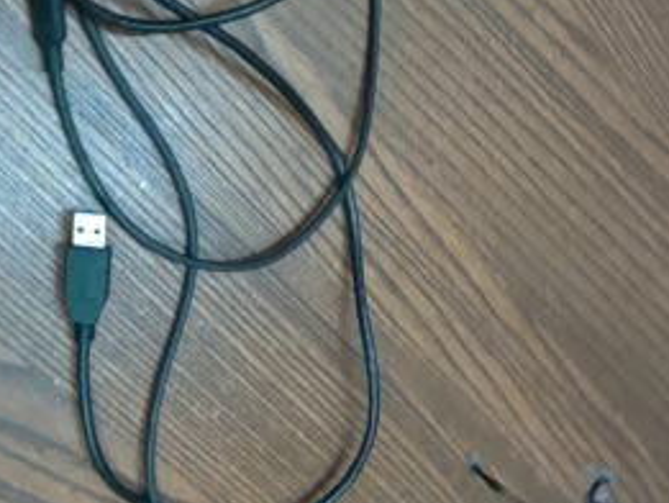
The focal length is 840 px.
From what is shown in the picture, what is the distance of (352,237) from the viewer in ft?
1.186

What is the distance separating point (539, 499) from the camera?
0.443m

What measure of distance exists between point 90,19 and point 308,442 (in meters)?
0.196

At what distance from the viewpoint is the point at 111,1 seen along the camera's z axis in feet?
0.965

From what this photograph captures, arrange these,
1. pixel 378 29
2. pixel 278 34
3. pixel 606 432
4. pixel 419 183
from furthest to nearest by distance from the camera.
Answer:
pixel 606 432
pixel 419 183
pixel 378 29
pixel 278 34

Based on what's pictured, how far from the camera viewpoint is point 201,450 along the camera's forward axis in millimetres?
335

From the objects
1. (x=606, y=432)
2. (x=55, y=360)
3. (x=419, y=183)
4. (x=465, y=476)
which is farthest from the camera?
(x=606, y=432)

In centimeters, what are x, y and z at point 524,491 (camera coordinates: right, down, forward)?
(9.1, 11.9, 43.6)

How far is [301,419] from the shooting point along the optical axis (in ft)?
1.178

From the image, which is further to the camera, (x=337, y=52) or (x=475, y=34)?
(x=475, y=34)

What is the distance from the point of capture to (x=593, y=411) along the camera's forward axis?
457mm

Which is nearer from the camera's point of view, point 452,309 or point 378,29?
point 378,29

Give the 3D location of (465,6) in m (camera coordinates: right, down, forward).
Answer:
(0.056, -0.108, 0.384)

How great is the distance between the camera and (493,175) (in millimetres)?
403

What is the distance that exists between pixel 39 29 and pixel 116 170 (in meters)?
0.057

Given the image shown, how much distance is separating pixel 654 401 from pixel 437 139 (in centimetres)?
20.5

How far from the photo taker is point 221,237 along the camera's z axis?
32.9 cm

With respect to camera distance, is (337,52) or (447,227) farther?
(447,227)

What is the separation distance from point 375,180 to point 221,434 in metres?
0.126

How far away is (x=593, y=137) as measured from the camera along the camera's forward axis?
1.428 feet

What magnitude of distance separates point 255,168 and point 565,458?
0.761 feet

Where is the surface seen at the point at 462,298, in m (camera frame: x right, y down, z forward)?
(0.057, 0.022, 0.401)

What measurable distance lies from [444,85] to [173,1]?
0.437 feet
